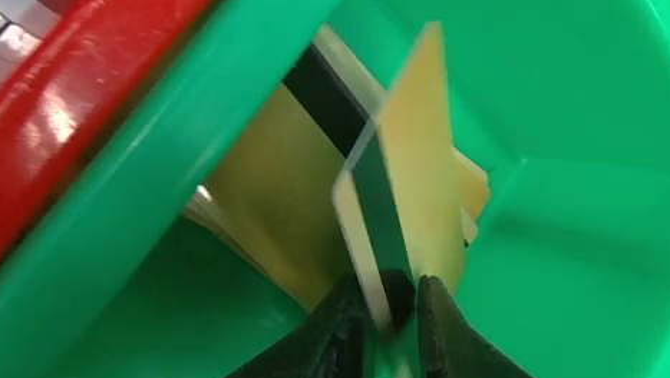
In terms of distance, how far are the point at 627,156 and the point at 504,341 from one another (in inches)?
2.27

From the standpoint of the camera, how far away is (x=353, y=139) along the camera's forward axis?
0.539ft

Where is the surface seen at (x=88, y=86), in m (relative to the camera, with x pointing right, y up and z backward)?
(-0.027, 0.011, -0.073)

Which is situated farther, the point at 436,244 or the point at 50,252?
the point at 436,244

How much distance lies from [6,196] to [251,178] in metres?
0.085

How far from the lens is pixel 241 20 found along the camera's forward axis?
0.078 m

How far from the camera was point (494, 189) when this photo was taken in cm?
19.0

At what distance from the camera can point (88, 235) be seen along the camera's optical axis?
0.073 metres

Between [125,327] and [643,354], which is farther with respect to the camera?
[125,327]

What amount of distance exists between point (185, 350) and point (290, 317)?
0.028 metres

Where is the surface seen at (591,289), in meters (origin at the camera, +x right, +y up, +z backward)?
(0.063, -0.025, -0.146)

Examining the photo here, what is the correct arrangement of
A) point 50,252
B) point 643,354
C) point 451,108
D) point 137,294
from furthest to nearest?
point 451,108 → point 137,294 → point 643,354 → point 50,252

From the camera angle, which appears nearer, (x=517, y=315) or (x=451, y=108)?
(x=517, y=315)

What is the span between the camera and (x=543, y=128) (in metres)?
0.167

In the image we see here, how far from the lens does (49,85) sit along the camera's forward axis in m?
0.071

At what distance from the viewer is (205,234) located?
15.7 centimetres

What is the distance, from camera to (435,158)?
0.506 feet

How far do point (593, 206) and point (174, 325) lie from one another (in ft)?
0.367

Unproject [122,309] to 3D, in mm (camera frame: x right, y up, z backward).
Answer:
(-49, -29, -152)

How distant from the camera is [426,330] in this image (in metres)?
0.103

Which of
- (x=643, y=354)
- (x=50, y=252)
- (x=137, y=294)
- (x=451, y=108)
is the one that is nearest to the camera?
(x=50, y=252)

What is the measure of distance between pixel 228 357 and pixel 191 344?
0.011 m
